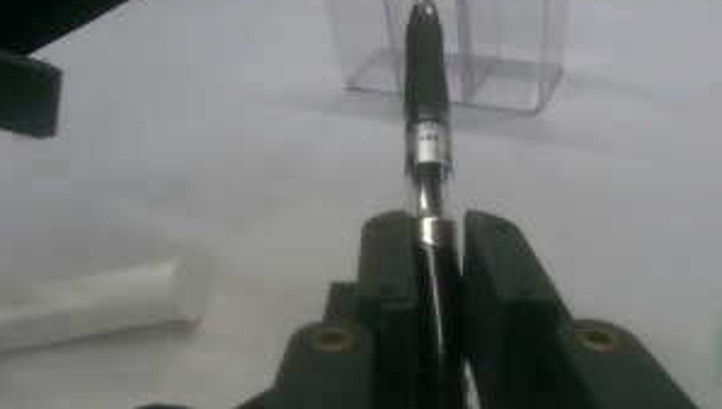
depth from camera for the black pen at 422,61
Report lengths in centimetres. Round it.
14 cm

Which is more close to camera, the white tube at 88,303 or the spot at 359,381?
the spot at 359,381

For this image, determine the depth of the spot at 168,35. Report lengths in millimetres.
465 mm

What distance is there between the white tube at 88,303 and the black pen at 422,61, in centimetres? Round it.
16 cm

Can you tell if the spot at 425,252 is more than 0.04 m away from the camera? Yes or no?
yes

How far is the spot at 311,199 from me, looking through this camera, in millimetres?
266 mm

